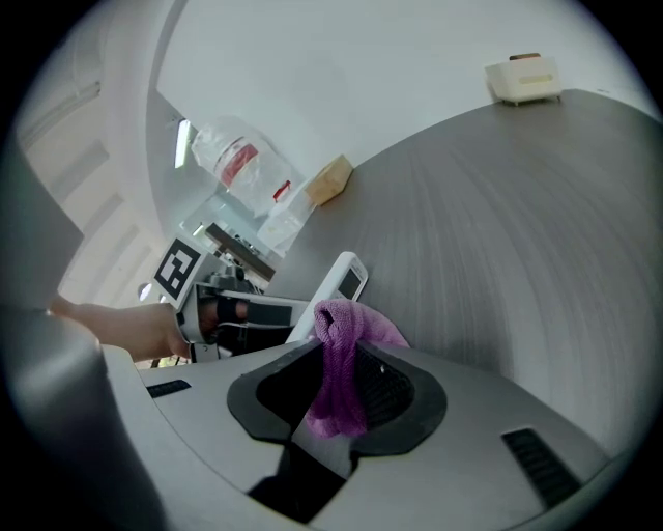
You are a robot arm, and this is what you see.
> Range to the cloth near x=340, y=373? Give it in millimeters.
98 millimeters
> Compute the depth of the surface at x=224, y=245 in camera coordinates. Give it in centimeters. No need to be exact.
162 centimeters
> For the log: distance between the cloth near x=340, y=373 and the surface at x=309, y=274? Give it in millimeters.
207 millimeters
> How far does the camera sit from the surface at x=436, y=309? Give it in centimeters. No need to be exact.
11 centimeters
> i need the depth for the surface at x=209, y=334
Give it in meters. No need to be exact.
0.12 meters
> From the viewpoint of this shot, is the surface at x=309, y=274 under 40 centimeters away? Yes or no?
yes
